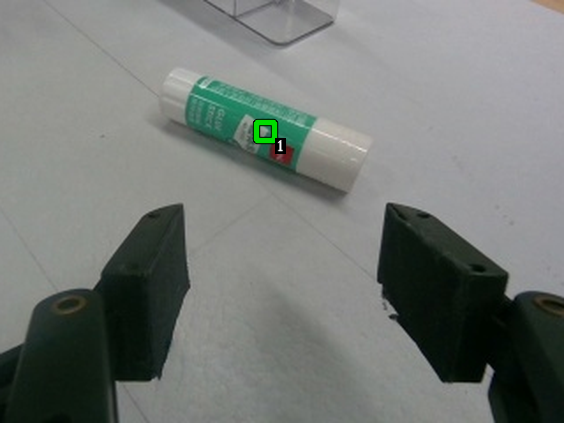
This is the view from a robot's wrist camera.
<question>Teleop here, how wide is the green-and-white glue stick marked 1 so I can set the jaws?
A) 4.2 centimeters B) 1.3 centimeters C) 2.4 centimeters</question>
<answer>C</answer>
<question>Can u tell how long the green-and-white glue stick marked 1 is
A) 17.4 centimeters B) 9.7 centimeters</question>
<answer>B</answer>
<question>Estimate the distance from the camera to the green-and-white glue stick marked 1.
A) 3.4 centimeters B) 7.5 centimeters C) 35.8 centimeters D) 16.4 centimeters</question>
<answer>D</answer>
